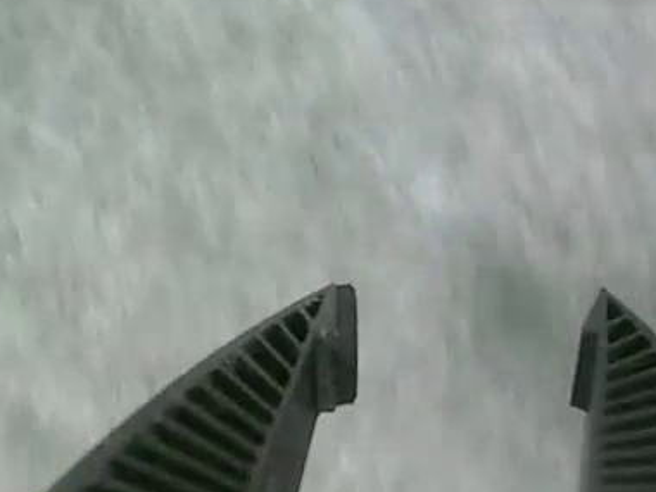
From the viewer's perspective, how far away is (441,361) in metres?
0.208

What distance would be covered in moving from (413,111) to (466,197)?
0.027m

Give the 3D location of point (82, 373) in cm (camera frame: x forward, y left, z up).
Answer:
(20.4, 6.0, -3.1)

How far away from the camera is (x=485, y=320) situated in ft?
0.681

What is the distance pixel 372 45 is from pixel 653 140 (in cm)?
8.1

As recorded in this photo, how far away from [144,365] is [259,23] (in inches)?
3.56

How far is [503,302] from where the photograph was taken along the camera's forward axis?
0.680 feet

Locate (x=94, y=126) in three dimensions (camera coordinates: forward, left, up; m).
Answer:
(0.195, 0.057, 0.029)

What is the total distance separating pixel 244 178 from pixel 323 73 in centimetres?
3.4

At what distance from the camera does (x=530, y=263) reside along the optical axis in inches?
8.13

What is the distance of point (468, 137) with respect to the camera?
0.201 metres

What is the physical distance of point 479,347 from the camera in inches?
8.21

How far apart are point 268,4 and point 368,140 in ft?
0.139

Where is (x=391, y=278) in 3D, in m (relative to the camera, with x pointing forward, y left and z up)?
(0.205, -0.017, -0.009)

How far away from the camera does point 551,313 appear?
0.209m

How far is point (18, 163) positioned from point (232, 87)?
54mm

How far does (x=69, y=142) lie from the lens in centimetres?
19.6

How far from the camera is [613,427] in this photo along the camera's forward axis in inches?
3.83
